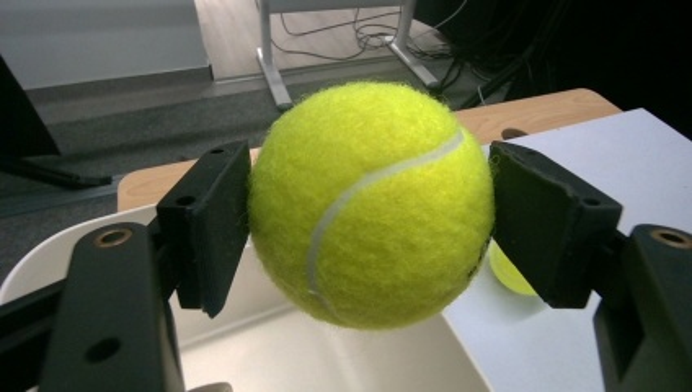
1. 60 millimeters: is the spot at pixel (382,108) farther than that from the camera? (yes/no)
yes
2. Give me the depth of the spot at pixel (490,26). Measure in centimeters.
171.2 centimeters
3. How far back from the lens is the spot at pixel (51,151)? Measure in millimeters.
1042 millimeters
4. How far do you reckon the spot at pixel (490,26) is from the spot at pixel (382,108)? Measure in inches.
76.6 inches
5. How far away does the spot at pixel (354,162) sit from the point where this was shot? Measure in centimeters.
8.0 centimeters
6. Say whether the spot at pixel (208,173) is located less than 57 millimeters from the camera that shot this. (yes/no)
no
